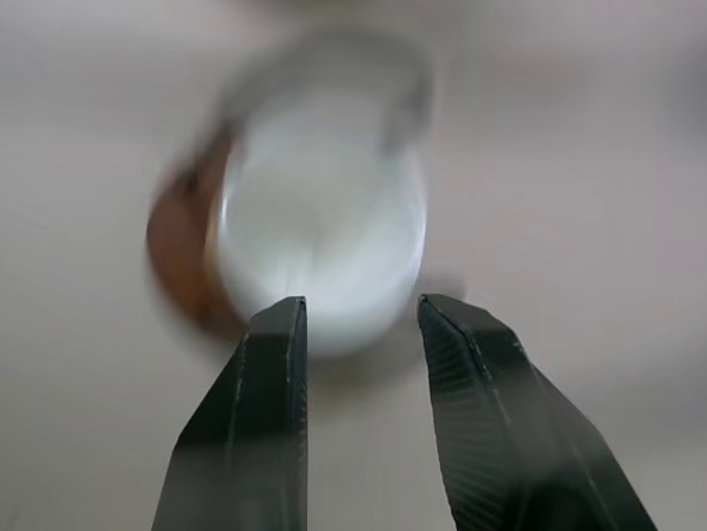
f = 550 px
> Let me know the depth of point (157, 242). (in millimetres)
241 mm
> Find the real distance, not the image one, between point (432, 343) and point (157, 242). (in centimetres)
18.2 cm
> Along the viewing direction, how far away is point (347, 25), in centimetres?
28.3 cm
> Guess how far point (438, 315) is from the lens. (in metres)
0.089 m
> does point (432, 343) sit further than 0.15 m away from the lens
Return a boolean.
false
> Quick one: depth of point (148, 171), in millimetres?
241 mm
